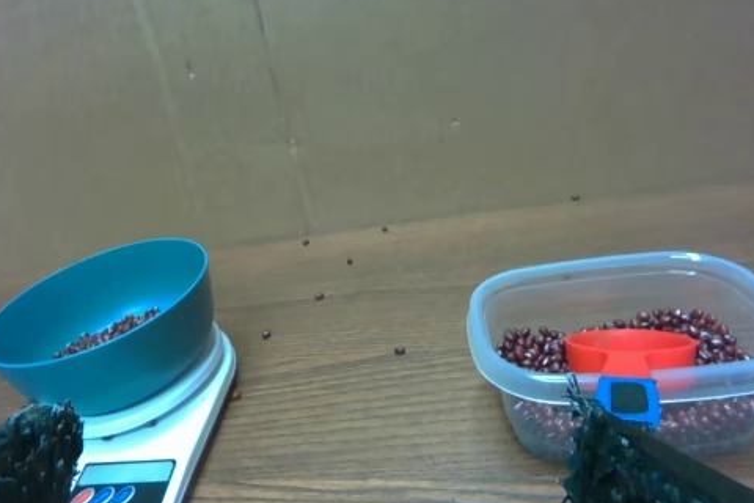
Question: Side of the white scale seen at (143, 440) with respect to the end effector: left or right?
Answer: Left

Question: Along the direction of approach, how far does the white scale seen at (143, 440) lie ahead of the tips, in inches?
Answer: 7.2 in

Question: how far away is the blue bowl seen at (148, 274) from the camera in this shot
Report lengths in inches.
Answer: 17.9 in

